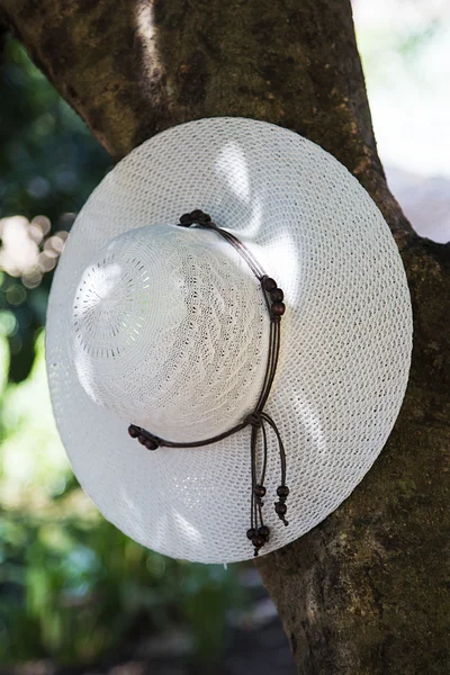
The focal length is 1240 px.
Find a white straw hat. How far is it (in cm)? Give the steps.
Position in the image: (222, 340)
Opposite edges: (198, 559), (255, 120)
Size in the image = sqrt((255 - 198)**2 + (559 - 120)**2) = 443 px
Actual size ~ 39.8 cm
Distance = focal length * actual size / size in the image = 1240 * 39.8 / 443 = 111.4 cm
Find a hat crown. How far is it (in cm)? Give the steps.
Position in the image: (170, 333)
Opposite edges: (132, 230), (210, 437)
Size in the image = sqrt((210 - 132)**2 + (437 - 230)**2) = 221 px
Actual size ~ 18.8 cm
Distance = focal length * actual size / size in the image = 1240 * 18.8 / 221 = 105.5 cm
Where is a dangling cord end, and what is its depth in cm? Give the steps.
Position in the image: (258, 491)
Opposite edges: (255, 414), (258, 555)
Size in the image = sqrt((258 - 255)**2 + (555 - 414)**2) = 141 px
Actual size ~ 12.9 cm
Distance = focal length * actual size / size in the image = 1240 * 12.9 / 141 = 113.4 cm
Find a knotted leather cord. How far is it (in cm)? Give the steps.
Position in the image: (267, 385)
Opposite edges: (230, 233), (257, 554)
Size in the image = sqrt((257 - 230)**2 + (554 - 233)**2) = 322 px
Actual size ~ 29.0 cm
Distance = focal length * actual size / size in the image = 1240 * 29.0 / 322 = 111.7 cm
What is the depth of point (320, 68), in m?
1.299
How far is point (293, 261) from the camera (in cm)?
112.1
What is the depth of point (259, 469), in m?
1.144
